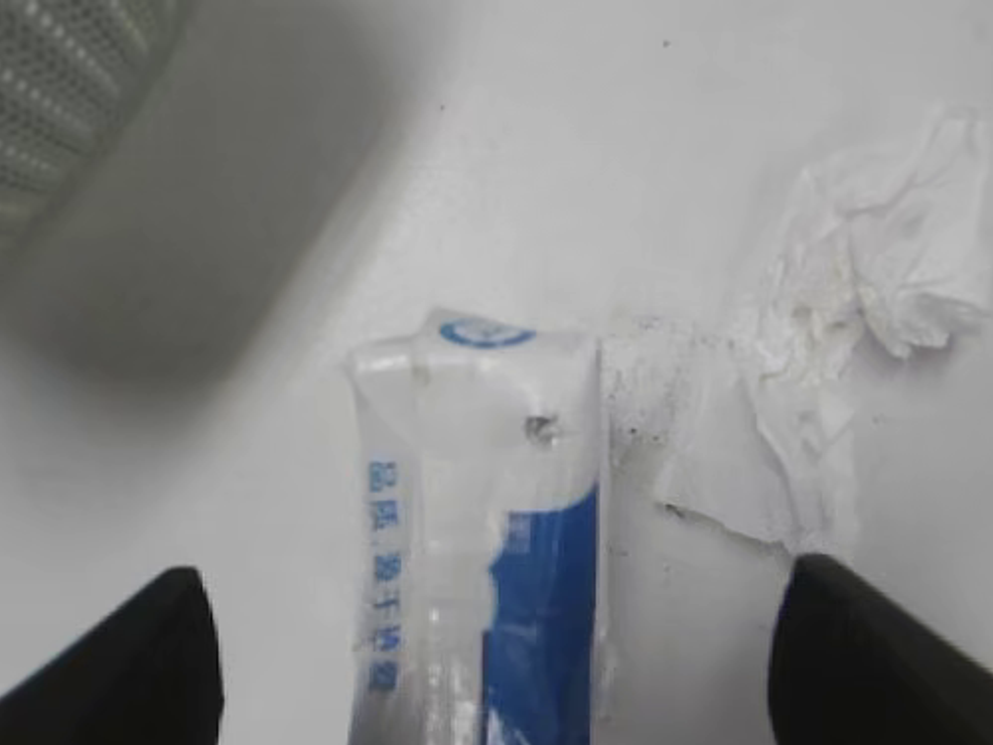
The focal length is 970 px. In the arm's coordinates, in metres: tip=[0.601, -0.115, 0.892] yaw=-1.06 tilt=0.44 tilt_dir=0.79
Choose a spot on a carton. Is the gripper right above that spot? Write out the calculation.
Carton: pixel (475, 636)
Going straight down, the gripper lands at: (505, 632)
Error right in the picture ≈ -0.004 m
Error up in the picture ≈ -0.001 m
Picture right, in the arm's axes = (cos(yaw), sin(yaw)) = (cos(-1.06), sin(-1.06)) = (0.489, -0.872)
Picture up, in the arm's axes = (-sin(yaw), cos(yaw)) = (0.872, 0.489)
Move = error right * picture right + error up * picture up = -0.004 * (0.489, -0.872) + (-0.001) * (0.872, 0.489) = (-0.003, 0.003) m
Target = tip + move = (0.601, -0.115) + (-0.003, 0.003) = (0.598, -0.112) m
Length of the move = sqrt((-0.003)^2 + 0.003^2) = 0.004 m
Lined up (within 0.02 m)? 0.004 < 0.02, so yes
